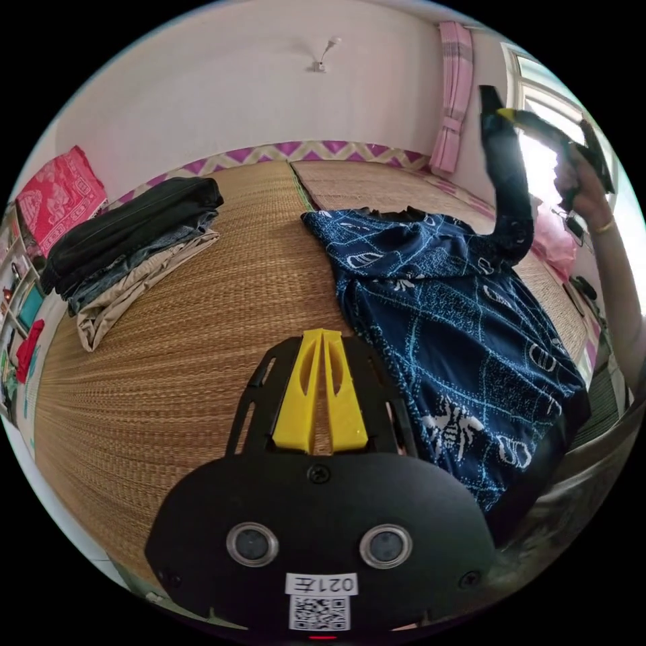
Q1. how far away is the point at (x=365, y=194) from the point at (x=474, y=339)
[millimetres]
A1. 740 mm

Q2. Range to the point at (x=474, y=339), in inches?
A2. 10.2 in

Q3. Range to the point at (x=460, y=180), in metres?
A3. 1.272 m

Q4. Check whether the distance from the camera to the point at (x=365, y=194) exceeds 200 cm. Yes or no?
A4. No

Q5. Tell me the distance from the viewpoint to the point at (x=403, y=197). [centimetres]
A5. 71.5 cm

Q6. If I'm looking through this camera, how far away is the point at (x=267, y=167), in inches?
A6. 43.0 in

